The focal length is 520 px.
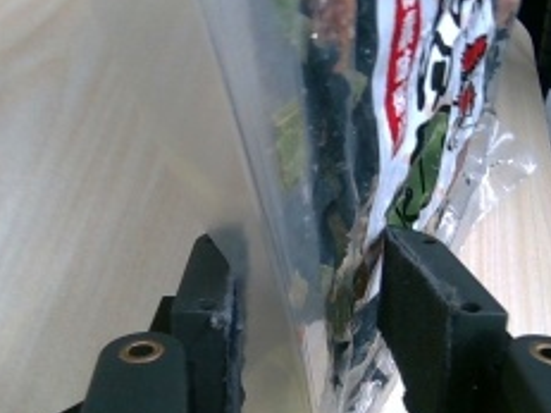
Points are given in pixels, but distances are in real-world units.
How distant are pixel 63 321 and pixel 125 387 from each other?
0.301ft

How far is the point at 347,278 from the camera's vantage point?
0.097 m

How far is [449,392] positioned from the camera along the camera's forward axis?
0.075 m

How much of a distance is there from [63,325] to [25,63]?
0.336ft

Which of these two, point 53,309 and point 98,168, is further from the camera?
point 98,168

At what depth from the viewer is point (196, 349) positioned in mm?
75

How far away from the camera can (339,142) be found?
3.40 inches

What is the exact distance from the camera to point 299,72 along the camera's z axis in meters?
0.079

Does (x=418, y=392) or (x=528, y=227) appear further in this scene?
(x=528, y=227)

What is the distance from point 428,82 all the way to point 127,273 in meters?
0.103

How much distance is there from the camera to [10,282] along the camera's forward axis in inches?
5.64

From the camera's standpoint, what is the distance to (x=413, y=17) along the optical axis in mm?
92

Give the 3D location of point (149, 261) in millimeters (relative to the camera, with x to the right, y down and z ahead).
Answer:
(-40, 17, 162)

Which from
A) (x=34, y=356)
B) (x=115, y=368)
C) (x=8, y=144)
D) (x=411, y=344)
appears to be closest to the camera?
(x=115, y=368)

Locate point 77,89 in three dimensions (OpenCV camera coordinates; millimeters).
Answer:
(-72, -43, 190)

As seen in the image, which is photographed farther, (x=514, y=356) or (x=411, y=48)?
(x=411, y=48)

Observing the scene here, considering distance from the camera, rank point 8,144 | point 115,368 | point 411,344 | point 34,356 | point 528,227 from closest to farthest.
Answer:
point 115,368, point 411,344, point 34,356, point 8,144, point 528,227

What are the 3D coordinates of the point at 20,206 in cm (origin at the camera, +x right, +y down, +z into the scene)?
(-7.8, 0.0, 15.7)

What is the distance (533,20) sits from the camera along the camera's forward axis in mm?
421

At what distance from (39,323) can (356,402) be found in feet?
0.289

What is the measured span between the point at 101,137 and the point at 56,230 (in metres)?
0.041

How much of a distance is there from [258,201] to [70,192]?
0.344ft

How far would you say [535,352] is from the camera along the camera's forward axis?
0.223ft
